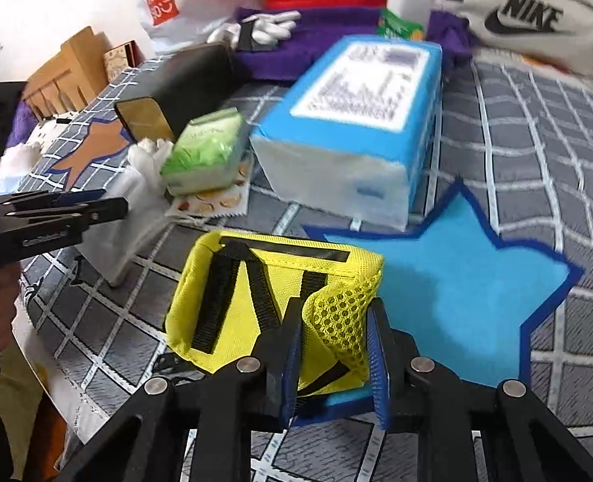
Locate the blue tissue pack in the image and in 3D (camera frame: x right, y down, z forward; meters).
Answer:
(359,130), at (0.031, -0.055, 0.143)

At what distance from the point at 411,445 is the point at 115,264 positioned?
218 mm

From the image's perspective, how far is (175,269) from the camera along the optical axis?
18.9 cm

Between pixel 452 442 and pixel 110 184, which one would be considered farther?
pixel 110 184

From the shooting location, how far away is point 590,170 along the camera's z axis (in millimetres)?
151

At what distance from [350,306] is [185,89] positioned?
0.820 ft

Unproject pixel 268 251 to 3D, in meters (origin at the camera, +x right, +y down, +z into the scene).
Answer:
(-0.014, 0.005, 0.148)

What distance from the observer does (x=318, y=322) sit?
0.109 meters

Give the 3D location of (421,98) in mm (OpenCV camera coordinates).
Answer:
(71, -83, 152)

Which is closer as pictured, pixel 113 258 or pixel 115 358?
pixel 115 358

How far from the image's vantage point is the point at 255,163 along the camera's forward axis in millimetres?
230

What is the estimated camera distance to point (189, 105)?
0.855 ft

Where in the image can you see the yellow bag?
(250, 298)

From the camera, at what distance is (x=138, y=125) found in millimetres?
263

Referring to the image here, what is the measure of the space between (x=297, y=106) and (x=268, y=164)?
1.52 inches

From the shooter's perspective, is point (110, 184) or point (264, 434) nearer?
point (264, 434)

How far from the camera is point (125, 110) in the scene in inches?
9.89

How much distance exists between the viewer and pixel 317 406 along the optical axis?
0.125m

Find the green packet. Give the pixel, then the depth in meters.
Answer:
(206, 150), 0.207 meters

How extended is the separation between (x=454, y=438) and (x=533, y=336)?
10.3 centimetres
